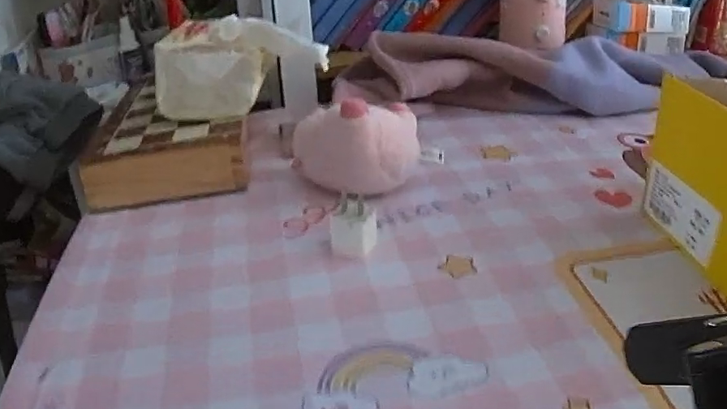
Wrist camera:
Prompt: If a horizontal line sweeps up the photo from its bottom edge, which would it touch first, the white plug charger or the pink plush pig?
[A] the pink plush pig [B] the white plug charger
Response: B

Prompt: Turning the image 90 degrees clockwise, in which half would the tissue pack land, bottom or top?
[A] top [B] bottom
Response: A

Prompt: To move the tissue pack farther from the middle of the picture, which way would it have to go, left or right?
[A] right [B] left
Response: B

